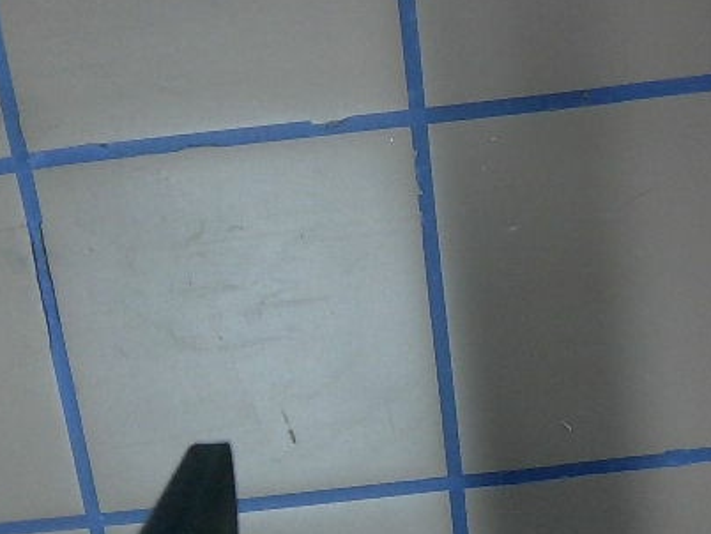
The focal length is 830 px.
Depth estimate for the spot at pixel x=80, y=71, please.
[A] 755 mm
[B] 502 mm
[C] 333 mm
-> B
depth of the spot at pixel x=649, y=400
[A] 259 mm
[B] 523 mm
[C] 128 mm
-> B
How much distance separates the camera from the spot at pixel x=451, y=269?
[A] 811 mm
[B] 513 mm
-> B
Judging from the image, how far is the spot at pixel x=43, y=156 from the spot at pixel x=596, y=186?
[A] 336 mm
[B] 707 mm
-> A
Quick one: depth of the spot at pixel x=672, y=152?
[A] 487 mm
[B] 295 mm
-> A
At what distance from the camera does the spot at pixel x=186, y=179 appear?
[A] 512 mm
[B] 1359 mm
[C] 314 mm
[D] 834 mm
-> A
